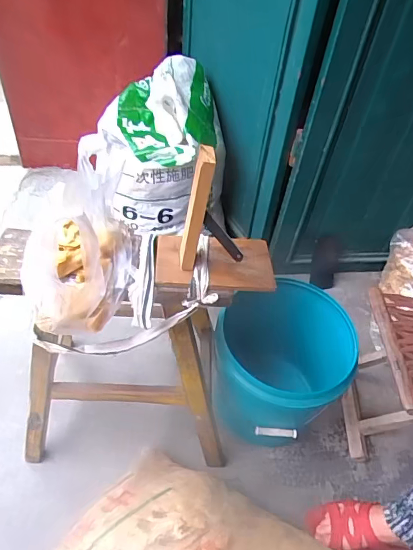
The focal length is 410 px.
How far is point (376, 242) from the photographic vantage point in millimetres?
1172

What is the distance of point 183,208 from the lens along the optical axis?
3.446 feet

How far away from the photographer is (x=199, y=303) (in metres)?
0.59

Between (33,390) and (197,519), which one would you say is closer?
(197,519)

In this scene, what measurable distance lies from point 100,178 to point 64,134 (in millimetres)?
818

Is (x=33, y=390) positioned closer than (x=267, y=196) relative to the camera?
Yes

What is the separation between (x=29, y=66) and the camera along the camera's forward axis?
4.302ft

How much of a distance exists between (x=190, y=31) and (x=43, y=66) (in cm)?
51.1

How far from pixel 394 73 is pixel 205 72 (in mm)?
473

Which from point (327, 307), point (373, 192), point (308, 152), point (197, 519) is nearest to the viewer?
point (197, 519)

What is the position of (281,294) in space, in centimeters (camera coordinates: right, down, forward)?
(15.3, 4.1, 84.6)

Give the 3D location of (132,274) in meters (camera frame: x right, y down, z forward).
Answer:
(-0.107, -0.001, 0.599)

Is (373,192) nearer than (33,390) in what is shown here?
No

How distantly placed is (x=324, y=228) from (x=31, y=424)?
83.3 centimetres

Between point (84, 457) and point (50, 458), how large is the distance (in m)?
0.07

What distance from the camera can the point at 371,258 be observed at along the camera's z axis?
1.21 m

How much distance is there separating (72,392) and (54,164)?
1.02 meters

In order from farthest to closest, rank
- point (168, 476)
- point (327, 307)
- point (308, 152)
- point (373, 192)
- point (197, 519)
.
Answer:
point (373, 192)
point (308, 152)
point (327, 307)
point (168, 476)
point (197, 519)

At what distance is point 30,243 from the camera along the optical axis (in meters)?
0.58

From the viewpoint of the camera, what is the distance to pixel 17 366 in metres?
0.94

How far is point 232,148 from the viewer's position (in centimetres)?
124.0

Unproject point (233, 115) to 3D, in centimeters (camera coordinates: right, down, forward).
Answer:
(7.9, -47.1, 122.3)

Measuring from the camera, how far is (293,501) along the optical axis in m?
0.81
